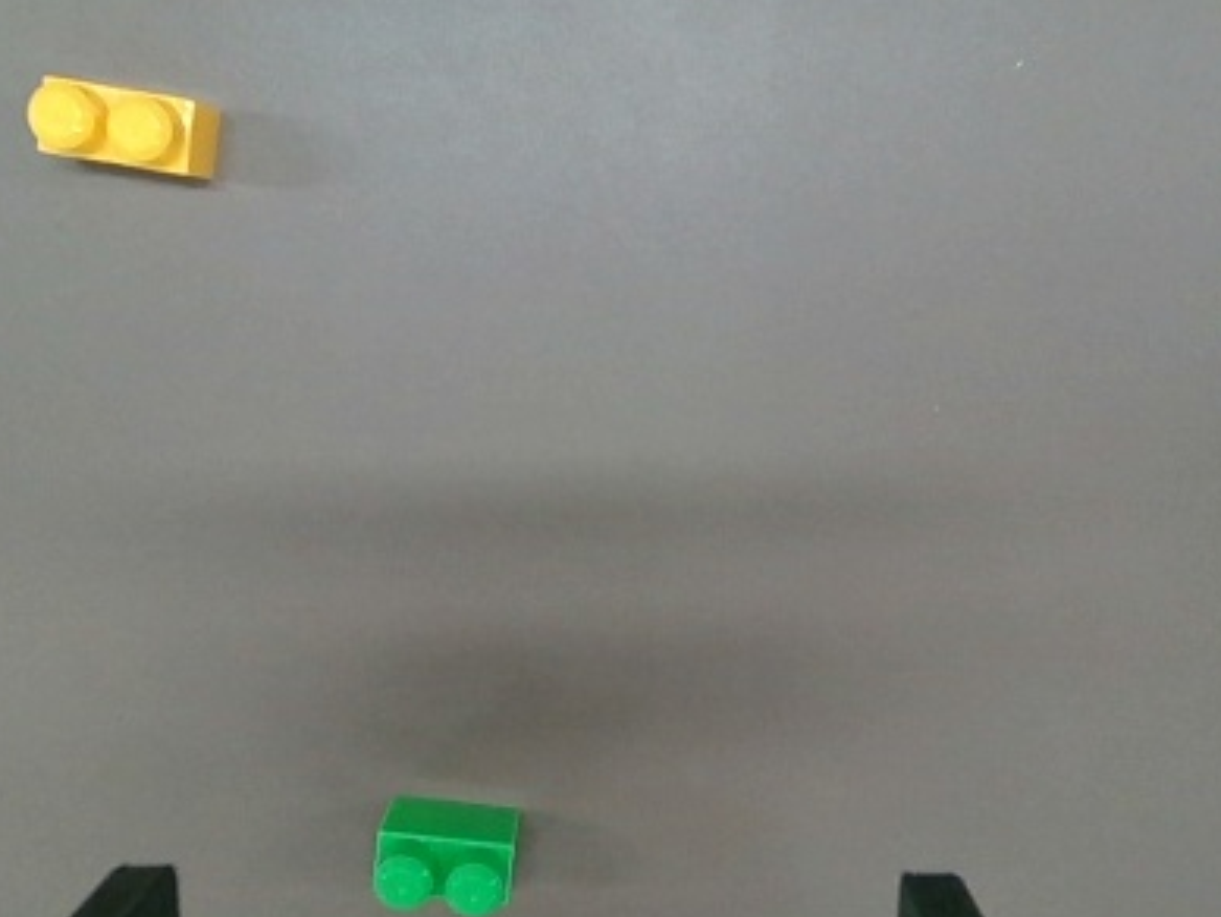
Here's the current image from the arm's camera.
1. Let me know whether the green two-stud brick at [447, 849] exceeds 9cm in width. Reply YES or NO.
NO
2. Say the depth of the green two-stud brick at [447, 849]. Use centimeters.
56.0cm
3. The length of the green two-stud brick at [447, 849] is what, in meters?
0.062m
